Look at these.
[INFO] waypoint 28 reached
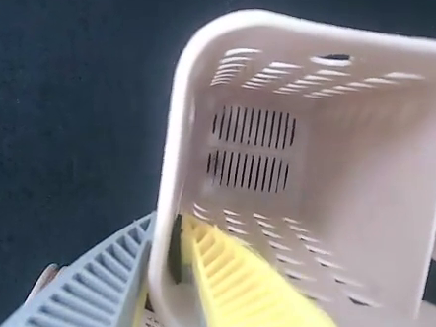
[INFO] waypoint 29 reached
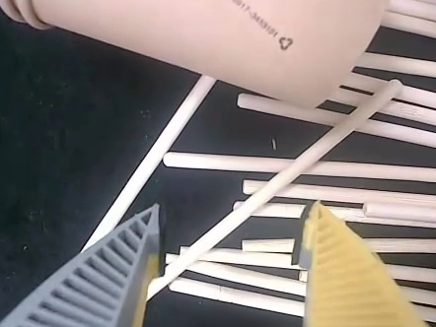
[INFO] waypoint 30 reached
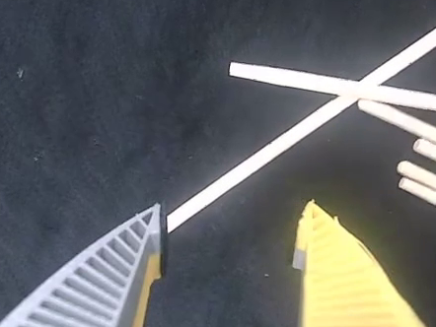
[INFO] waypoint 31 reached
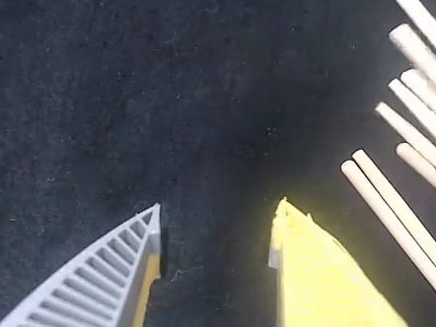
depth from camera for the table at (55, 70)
16.9 centimetres
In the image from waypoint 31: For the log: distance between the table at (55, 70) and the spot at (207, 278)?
10.0 centimetres
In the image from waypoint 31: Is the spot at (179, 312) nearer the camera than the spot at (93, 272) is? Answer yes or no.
no
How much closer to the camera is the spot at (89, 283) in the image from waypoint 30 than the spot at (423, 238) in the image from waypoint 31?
8.0 centimetres
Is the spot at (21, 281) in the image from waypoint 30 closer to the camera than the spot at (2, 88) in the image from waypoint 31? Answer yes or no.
no
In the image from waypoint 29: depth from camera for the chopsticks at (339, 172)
17.4 centimetres
